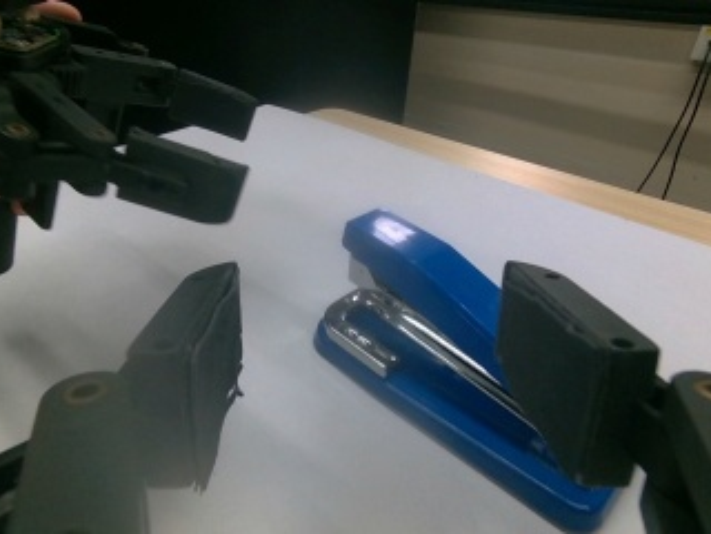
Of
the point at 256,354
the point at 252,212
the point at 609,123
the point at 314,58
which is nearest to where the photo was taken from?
the point at 256,354

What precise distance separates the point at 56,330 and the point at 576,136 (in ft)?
4.541

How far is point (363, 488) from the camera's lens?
0.562 feet

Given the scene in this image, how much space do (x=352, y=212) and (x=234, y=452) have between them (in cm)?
19.9

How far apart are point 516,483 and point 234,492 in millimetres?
98

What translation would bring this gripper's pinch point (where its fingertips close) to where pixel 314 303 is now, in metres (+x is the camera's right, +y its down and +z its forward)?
(-0.025, 0.013, 0.144)

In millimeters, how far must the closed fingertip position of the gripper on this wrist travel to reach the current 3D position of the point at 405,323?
96

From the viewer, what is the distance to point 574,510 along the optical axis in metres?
0.158

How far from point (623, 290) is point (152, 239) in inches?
11.15

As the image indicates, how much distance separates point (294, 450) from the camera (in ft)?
0.600

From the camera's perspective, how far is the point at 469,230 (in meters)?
0.323

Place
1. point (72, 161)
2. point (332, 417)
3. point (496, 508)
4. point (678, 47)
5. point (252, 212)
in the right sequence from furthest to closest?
point (678, 47) → point (252, 212) → point (332, 417) → point (496, 508) → point (72, 161)

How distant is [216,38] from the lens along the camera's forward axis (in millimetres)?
801

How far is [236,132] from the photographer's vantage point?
0.244 metres

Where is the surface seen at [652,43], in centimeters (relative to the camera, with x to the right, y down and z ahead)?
(68.6, -51.9, 115.3)

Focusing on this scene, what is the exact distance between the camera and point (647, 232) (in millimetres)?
321

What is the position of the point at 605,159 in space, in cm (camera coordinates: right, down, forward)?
(66.1, -28.6, 131.5)

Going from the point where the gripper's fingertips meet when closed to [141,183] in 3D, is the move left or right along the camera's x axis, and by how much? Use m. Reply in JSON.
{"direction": "left", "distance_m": 0.073}

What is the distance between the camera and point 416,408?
191mm

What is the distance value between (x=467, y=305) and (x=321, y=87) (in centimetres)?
94.4

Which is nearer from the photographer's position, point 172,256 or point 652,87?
point 172,256

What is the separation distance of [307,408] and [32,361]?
135mm

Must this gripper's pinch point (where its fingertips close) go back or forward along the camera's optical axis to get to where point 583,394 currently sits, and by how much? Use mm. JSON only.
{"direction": "back", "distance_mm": 39}

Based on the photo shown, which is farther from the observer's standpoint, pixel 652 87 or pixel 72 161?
pixel 652 87

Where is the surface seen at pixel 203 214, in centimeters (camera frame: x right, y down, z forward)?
(-5.3, -1.8, 16.6)

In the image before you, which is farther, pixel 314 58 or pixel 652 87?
pixel 652 87

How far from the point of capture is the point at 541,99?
1348mm
